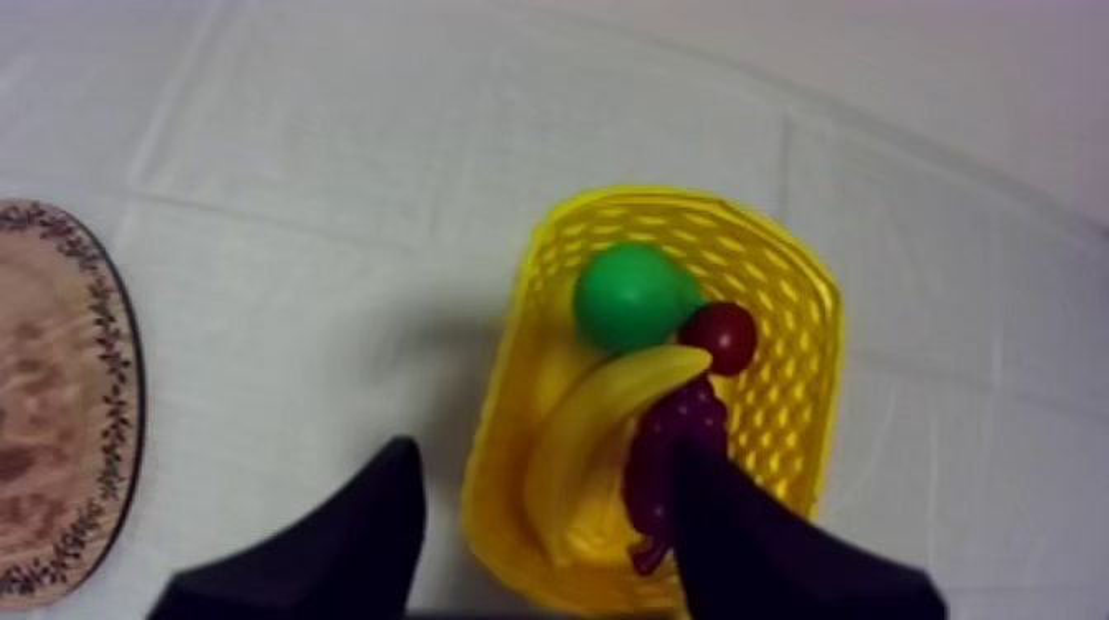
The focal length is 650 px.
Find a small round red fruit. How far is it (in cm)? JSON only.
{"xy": [722, 335], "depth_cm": 36.6}
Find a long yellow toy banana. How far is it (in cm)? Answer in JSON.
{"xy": [598, 421], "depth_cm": 34.4}
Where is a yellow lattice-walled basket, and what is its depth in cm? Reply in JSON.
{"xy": [806, 314], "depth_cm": 34.5}
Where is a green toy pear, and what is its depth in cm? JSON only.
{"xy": [632, 297], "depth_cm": 34.8}
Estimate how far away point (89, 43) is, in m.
0.376
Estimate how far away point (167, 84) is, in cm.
38.2
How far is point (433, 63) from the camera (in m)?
0.416
